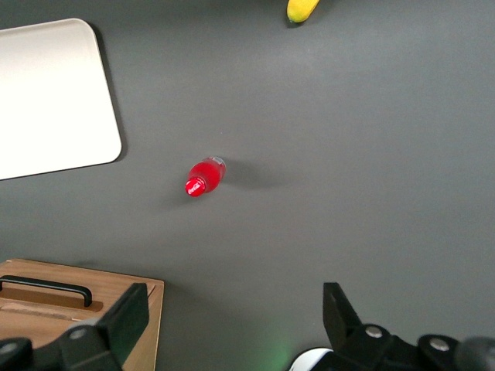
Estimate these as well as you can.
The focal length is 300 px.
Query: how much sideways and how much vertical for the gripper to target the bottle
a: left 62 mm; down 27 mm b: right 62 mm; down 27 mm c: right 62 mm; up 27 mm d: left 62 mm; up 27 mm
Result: d: left 62 mm; up 27 mm
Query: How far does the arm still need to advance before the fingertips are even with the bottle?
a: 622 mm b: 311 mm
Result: b: 311 mm
